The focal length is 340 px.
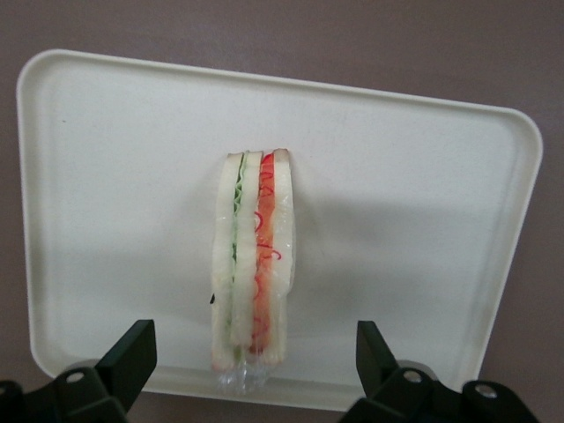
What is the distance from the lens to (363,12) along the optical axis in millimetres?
235

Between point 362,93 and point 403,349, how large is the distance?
212 mm

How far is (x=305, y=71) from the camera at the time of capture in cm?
24.3

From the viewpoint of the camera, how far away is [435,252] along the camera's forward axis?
27.2 cm

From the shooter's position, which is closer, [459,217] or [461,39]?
[461,39]

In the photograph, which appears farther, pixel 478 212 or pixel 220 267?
pixel 478 212

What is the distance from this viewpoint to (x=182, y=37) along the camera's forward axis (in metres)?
0.239

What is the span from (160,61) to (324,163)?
139 mm

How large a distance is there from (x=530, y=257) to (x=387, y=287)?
0.118 m

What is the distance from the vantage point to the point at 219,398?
0.998ft

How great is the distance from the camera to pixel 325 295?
0.920 feet

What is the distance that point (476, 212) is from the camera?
0.265 metres

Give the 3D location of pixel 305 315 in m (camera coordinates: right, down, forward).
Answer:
(0.017, 0.083, 0.285)

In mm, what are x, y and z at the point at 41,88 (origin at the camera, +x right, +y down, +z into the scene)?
(-174, -91, 243)

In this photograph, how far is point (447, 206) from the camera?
0.264 m

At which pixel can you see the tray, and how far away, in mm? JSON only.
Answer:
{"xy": [405, 195], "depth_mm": 262}

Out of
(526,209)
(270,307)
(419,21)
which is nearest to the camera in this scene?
(270,307)

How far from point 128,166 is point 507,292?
0.320 metres
